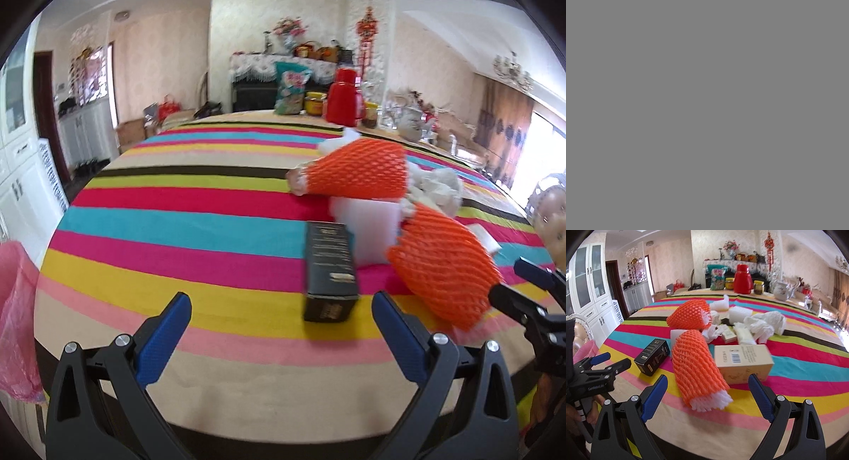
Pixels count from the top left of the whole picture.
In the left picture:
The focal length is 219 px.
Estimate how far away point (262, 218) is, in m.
0.267
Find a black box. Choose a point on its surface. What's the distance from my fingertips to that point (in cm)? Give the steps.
Where the fingertips would meet: at (281, 288), depth ≈ 13.1 cm
Black box: at (331, 269), depth ≈ 15.7 cm
Ahead = object depth − fingertip depth = 15.7 − 13.1 = 2.6 cm
Right of the fingertips ≈ 3.6 cm
Down from the fingertips ≈ -0.8 cm
Distance = √(ahead² + right² + down²) = √(2.6² + 3.6² + (-0.8)²) = 4.5 cm
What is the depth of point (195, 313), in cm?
16.2
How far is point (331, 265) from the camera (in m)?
0.159
